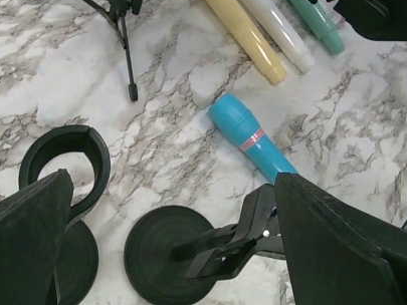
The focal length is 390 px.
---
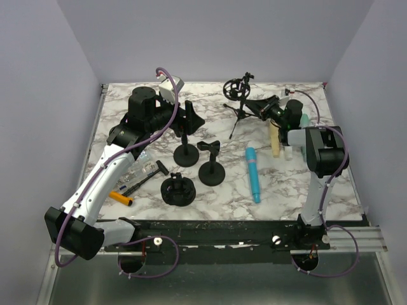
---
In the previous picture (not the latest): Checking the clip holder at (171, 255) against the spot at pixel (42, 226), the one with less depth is the spot at pixel (42, 226).
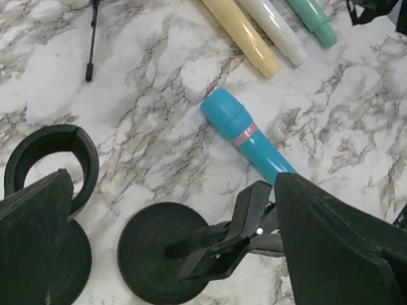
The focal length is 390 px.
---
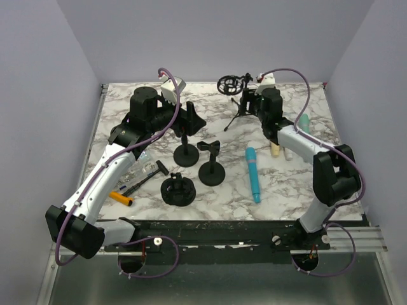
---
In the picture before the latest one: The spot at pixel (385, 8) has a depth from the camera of 28 cm.
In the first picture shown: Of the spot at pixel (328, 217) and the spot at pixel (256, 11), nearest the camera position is the spot at pixel (328, 217).
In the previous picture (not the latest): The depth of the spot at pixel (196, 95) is 51 cm.
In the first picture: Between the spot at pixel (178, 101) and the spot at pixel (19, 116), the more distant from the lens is the spot at pixel (178, 101).
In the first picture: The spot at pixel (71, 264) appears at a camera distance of 39 cm.
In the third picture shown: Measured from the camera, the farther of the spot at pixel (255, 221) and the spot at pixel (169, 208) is the spot at pixel (169, 208).
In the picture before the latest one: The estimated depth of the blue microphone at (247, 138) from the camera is 48 cm.
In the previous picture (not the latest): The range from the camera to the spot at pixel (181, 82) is 51 cm.
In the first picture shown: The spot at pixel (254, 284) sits 47 cm from the camera.
